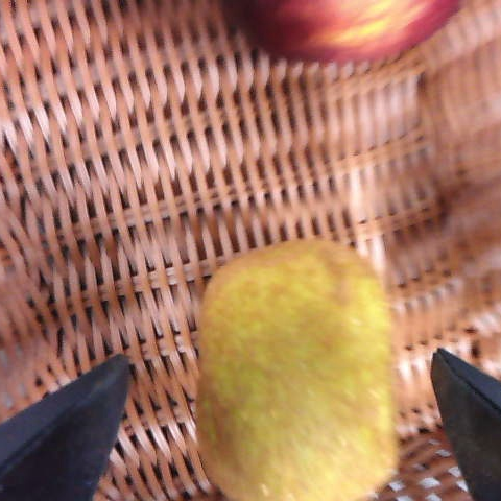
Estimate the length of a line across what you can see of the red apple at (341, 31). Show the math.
Real span ≈ 4.7 cm
Endpoints: (245, 31), (434, 31)
Span in pixels = 434 − 245 = 189 px
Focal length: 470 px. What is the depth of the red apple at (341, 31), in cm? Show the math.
Distance from the camera = focal length × real span / span in pixels = 470 × 4.7 / 189 = 11.7 cm
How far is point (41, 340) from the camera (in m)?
0.143
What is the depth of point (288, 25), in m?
0.113
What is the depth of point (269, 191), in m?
0.151
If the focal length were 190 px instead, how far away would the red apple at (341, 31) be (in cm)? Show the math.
Distance from the camera = focal length × real span / span in pixels = 190 × 4.7 / 189 = 4.7 cm
